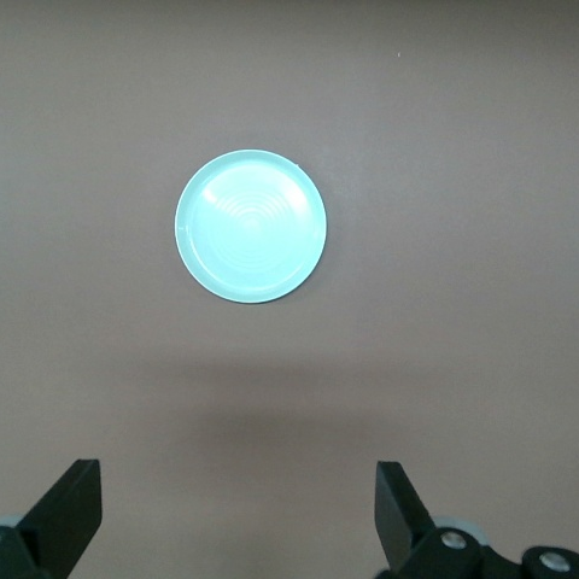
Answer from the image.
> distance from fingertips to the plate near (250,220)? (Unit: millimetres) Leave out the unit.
442
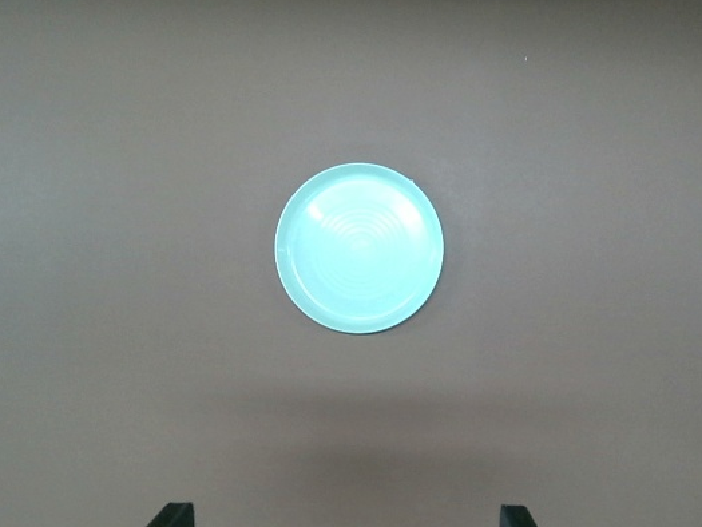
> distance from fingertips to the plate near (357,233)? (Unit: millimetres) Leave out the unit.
441
